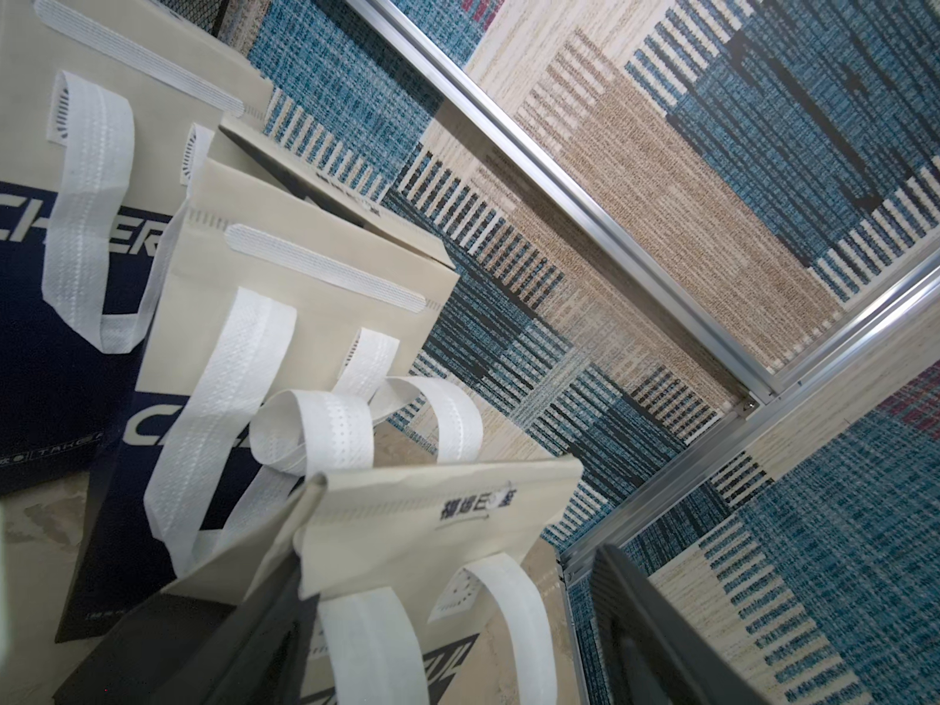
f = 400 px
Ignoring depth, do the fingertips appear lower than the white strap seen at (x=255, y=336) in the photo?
Yes
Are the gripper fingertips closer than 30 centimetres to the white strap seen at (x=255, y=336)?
Yes
